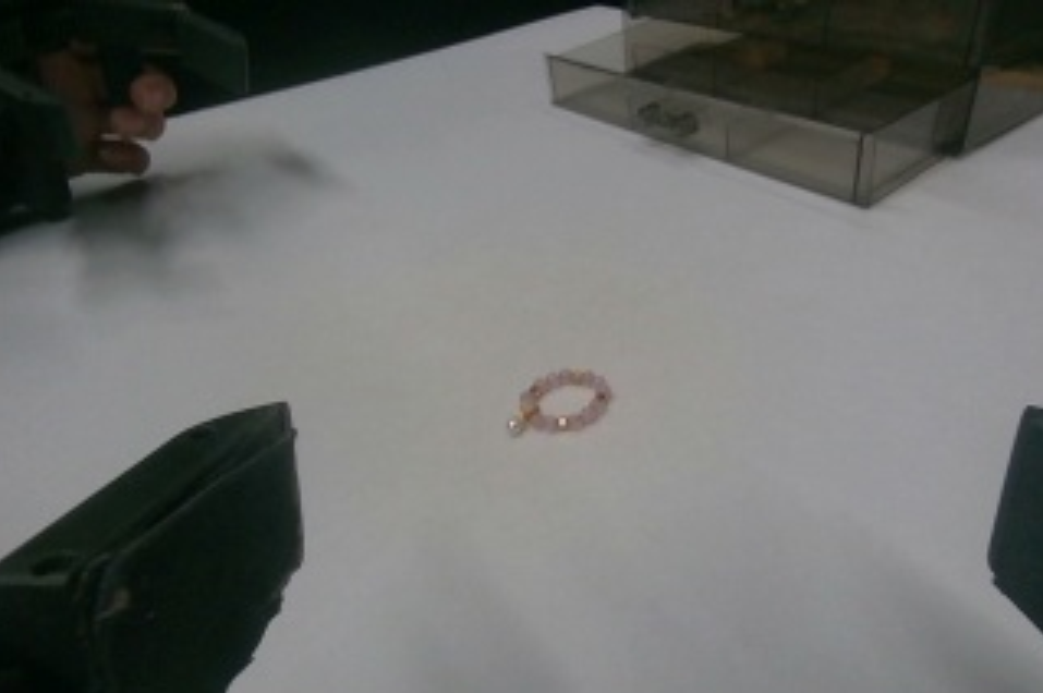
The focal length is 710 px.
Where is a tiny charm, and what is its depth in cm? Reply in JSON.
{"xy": [531, 416], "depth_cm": 21.6}
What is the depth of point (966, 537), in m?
0.166
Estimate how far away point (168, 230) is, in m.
0.356
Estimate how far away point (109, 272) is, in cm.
32.6
